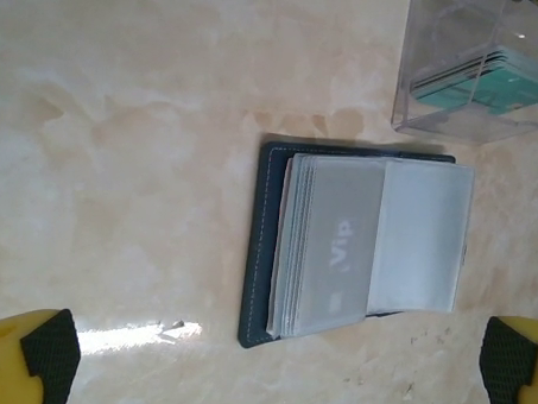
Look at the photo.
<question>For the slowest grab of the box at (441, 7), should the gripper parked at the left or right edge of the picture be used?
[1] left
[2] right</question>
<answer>1</answer>
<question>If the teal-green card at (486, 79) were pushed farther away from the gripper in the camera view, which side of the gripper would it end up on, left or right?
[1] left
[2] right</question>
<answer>2</answer>
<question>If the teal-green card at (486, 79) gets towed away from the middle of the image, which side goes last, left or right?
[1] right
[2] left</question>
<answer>2</answer>
